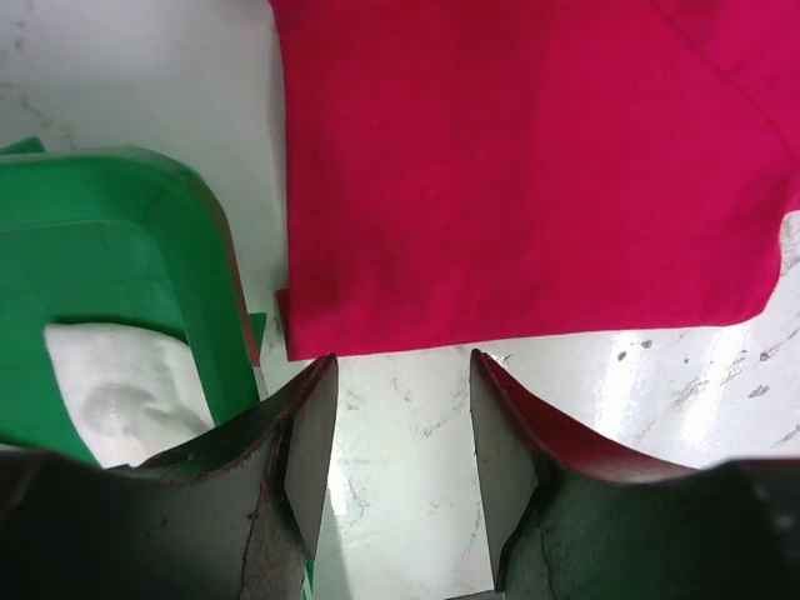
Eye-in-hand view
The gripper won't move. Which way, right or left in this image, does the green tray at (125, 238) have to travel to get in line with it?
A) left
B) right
B) right
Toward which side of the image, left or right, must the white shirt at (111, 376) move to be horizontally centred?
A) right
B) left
A) right
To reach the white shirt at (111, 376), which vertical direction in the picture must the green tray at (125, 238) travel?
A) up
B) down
B) down
